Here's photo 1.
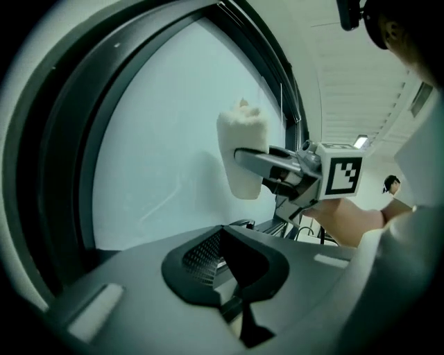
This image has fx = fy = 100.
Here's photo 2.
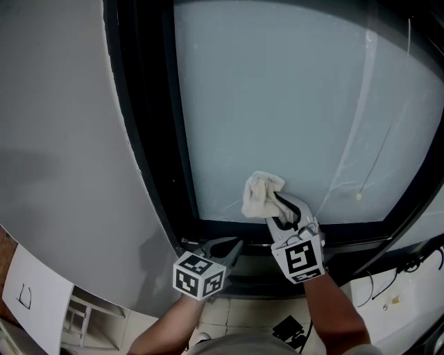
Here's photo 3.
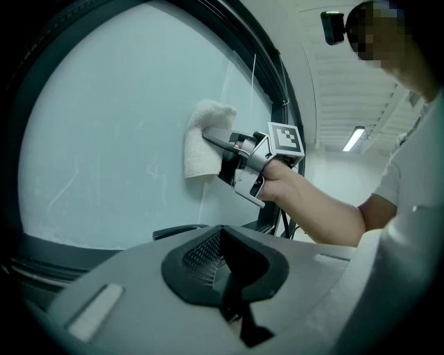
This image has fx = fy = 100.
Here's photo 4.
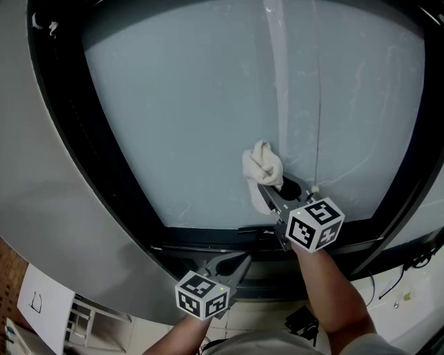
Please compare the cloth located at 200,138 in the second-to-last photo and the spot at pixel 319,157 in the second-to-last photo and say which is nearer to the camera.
The cloth located at 200,138 in the second-to-last photo.

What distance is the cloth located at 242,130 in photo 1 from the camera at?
12.4 cm.

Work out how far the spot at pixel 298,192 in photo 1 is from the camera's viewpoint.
12.7 cm.

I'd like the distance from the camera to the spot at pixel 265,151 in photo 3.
15.7 cm.

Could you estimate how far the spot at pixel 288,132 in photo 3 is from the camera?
16.1 cm.

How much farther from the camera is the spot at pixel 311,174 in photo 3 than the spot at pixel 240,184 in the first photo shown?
229.4 cm.

